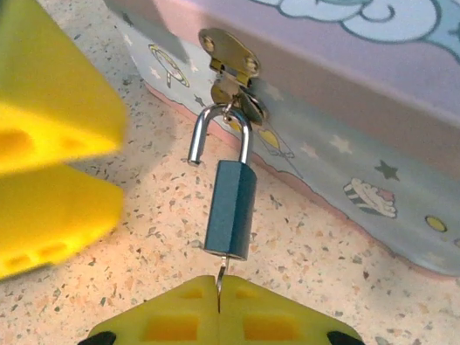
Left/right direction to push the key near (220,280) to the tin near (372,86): right.
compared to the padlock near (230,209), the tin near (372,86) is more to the right in this shot.
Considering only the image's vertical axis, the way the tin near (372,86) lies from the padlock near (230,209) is up.
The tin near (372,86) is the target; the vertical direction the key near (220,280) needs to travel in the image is up.
